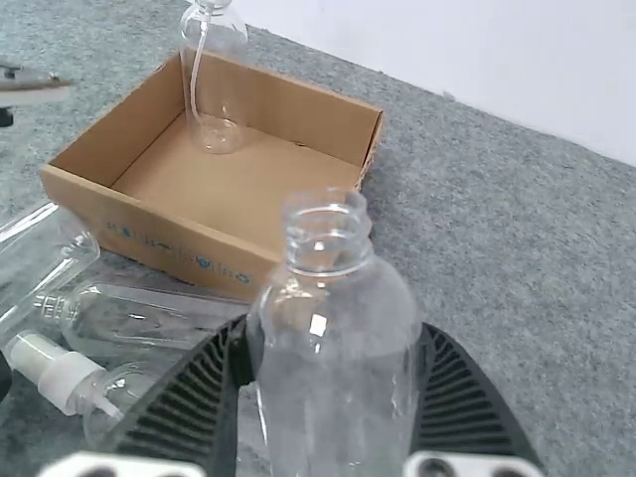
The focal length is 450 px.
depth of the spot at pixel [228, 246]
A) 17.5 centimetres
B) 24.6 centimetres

B)

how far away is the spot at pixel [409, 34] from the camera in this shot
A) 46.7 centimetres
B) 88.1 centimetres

A)

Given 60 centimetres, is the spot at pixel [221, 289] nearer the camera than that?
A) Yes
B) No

A)

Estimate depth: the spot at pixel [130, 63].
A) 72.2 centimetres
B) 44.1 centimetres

B)

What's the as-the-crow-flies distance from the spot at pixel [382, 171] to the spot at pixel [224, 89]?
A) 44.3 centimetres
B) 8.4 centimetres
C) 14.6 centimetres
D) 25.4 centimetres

C)

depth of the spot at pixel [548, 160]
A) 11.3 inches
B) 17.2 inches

B)

